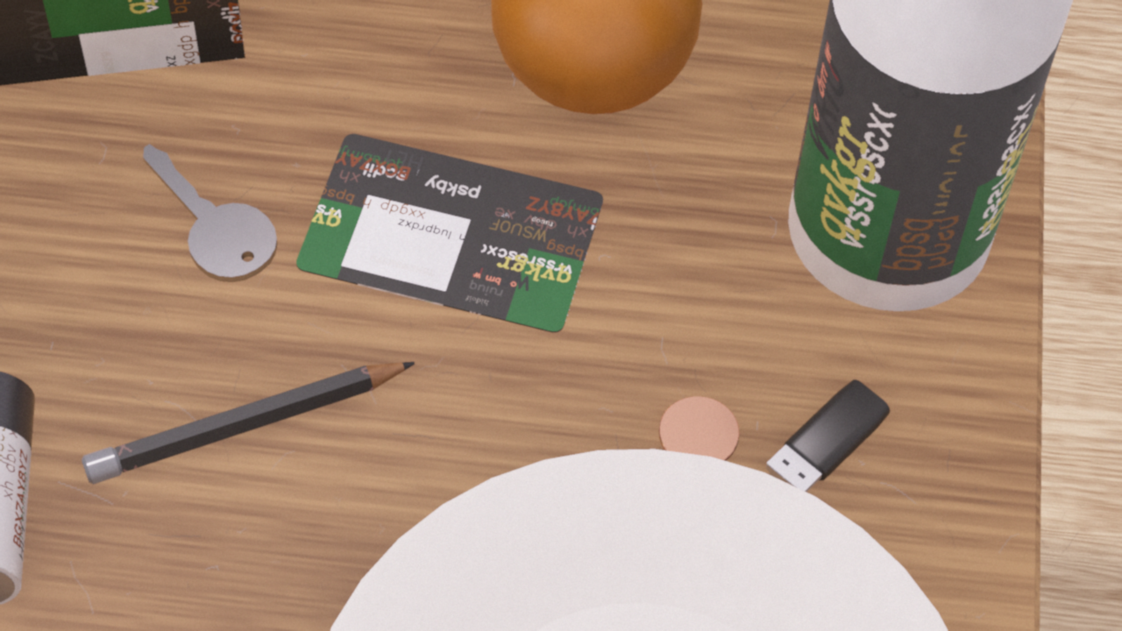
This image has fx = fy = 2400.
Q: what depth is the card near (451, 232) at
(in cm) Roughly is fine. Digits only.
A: 75
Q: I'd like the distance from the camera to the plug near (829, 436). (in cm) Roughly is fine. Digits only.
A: 71
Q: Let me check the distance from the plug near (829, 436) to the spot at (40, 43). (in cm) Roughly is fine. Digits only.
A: 28
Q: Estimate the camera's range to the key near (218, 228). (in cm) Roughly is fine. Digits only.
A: 75
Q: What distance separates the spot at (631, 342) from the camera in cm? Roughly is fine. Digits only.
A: 73
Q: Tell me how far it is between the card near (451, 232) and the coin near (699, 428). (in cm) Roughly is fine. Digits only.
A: 10
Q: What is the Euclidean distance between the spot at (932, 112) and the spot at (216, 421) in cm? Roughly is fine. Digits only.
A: 23
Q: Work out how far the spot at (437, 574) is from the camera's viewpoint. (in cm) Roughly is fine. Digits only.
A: 67
